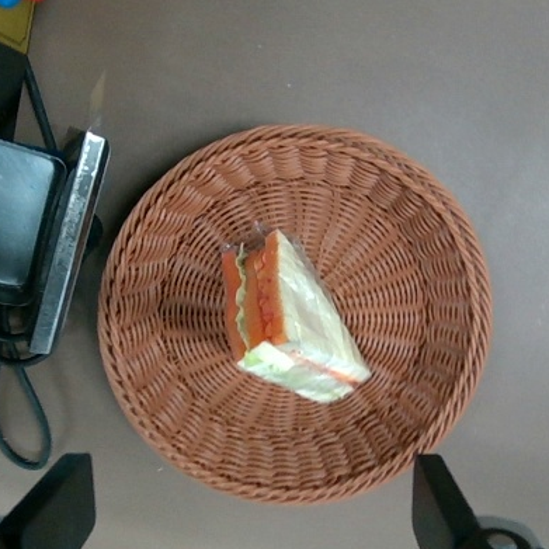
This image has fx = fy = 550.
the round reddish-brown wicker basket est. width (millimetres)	289
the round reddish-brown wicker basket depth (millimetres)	441
